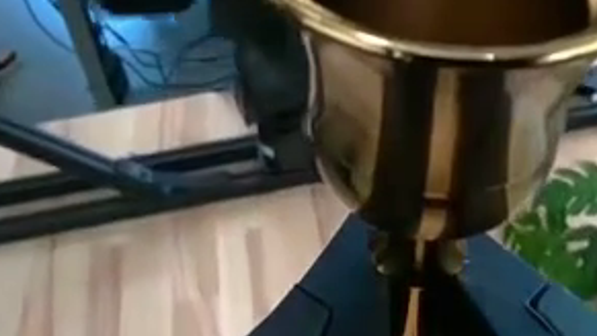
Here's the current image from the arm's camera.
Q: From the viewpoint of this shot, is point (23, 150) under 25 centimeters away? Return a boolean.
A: False
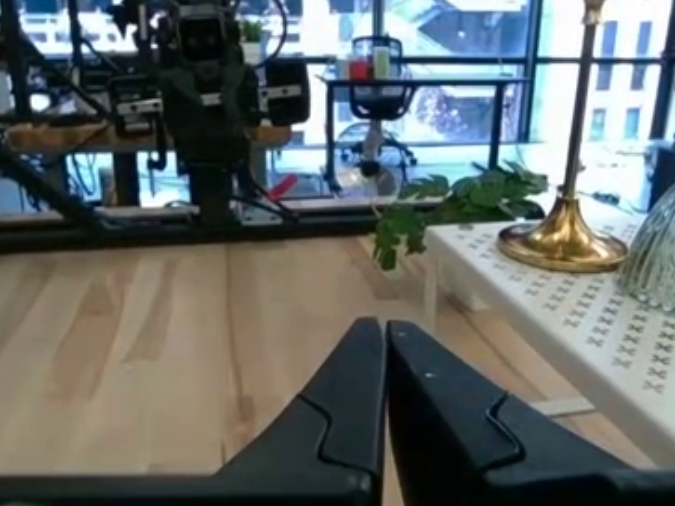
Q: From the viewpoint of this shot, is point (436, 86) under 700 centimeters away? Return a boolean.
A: True
